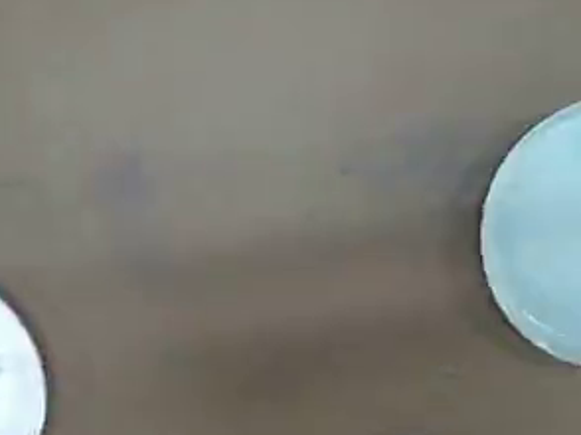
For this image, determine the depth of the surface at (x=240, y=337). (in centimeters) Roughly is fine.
54
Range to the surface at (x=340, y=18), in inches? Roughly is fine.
21
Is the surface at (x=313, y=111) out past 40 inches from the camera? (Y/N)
N
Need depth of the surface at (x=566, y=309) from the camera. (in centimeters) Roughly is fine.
54
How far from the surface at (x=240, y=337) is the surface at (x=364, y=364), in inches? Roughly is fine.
4
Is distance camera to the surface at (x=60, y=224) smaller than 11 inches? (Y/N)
N
